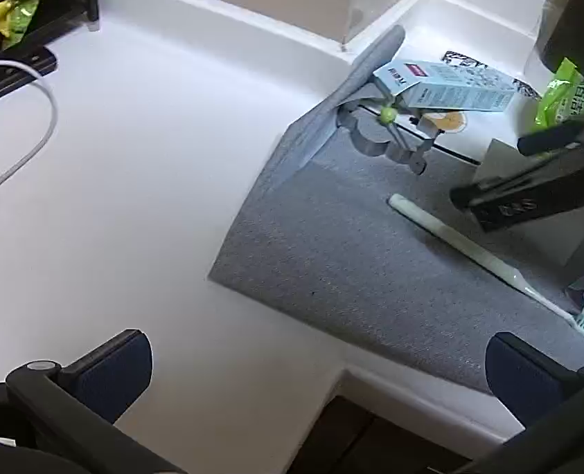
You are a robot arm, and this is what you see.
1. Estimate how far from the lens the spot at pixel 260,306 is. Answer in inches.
12.7
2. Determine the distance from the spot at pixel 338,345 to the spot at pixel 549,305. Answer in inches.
6.2
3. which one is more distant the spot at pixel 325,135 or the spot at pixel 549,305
spot at pixel 325,135
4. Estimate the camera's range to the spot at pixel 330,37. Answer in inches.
16.8
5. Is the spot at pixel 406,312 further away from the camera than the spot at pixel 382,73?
no
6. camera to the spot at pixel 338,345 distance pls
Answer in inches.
12.2
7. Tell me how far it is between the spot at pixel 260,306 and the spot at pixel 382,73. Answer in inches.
9.5
